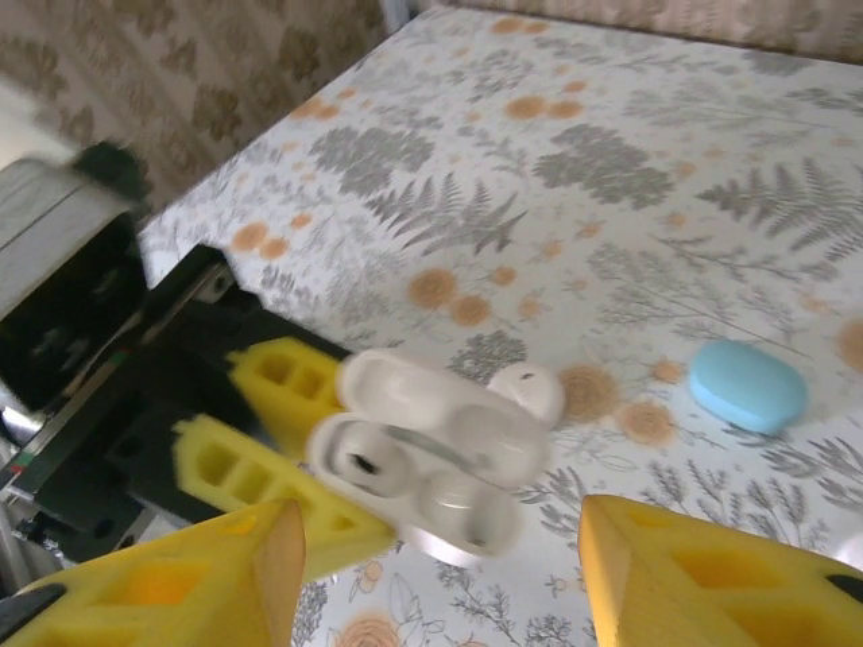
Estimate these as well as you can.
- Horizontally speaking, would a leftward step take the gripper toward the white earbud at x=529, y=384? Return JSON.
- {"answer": false}
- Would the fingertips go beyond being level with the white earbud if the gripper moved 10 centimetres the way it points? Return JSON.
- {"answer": false}
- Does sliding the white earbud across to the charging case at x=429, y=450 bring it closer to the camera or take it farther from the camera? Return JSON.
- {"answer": "closer"}
